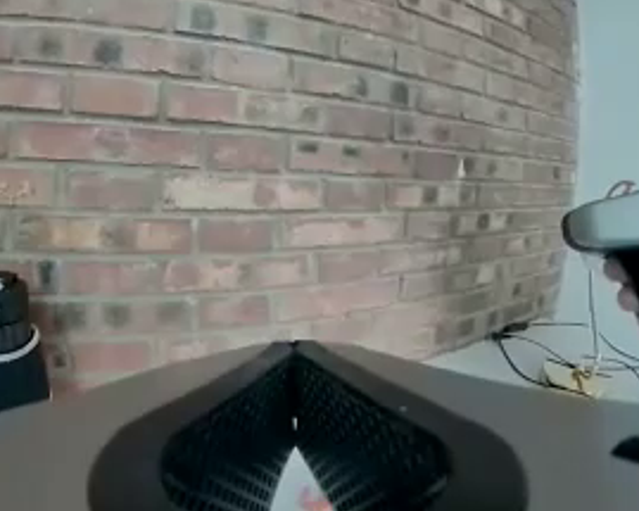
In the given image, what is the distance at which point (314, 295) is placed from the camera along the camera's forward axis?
0.59 meters

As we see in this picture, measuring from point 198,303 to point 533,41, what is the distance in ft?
3.04

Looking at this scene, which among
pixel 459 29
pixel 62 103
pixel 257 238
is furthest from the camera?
pixel 459 29

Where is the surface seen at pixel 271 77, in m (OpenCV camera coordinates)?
(-0.065, -0.246, 0.450)

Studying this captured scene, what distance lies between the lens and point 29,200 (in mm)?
358

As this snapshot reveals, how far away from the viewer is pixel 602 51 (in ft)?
2.55

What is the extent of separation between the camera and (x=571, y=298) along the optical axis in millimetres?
980

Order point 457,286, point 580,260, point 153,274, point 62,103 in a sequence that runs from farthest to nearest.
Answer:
1. point 580,260
2. point 457,286
3. point 153,274
4. point 62,103

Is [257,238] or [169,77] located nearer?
[169,77]

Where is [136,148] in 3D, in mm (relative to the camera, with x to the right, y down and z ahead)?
(-230, -127, 400)

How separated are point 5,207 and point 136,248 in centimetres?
17.4

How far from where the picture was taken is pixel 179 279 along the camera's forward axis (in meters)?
0.48

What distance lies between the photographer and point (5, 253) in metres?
0.36

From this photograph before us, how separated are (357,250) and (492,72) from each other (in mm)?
483

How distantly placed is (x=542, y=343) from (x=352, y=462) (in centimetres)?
93.7

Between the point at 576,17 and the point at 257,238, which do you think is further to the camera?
the point at 576,17

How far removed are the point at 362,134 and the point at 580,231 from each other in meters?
0.41

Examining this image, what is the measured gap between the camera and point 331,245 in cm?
57.6

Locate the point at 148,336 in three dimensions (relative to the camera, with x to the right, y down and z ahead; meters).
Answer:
(-0.236, 0.121, 0.480)

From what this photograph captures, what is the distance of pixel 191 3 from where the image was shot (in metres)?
0.37

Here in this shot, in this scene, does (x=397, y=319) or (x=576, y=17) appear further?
(x=576, y=17)

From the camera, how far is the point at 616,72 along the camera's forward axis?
0.77m

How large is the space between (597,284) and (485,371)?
0.49 meters
